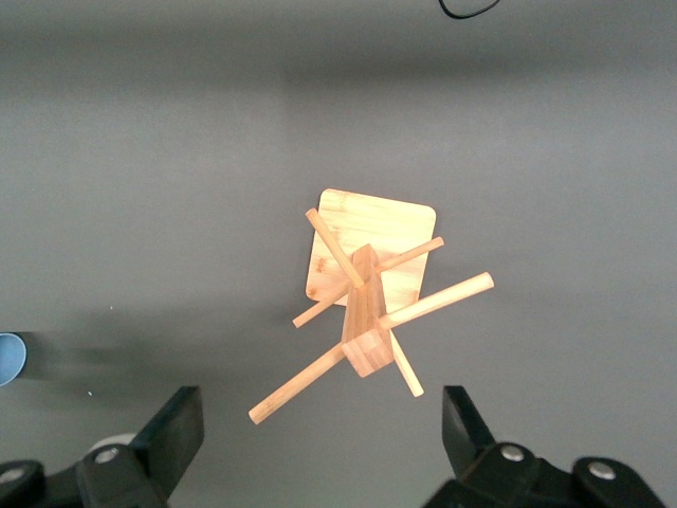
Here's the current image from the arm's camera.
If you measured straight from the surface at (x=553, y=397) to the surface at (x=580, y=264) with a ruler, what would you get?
Approx. 0.205 meters.
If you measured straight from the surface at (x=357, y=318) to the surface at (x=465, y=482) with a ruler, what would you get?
Approx. 0.199 meters.
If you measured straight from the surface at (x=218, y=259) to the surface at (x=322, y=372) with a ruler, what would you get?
Approx. 0.378 meters.
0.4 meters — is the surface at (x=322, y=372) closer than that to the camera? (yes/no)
Yes.
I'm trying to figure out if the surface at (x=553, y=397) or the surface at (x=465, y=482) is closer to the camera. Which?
The surface at (x=465, y=482).
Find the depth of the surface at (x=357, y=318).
Approx. 0.290 meters.
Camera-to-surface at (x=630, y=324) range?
Approx. 0.587 meters.
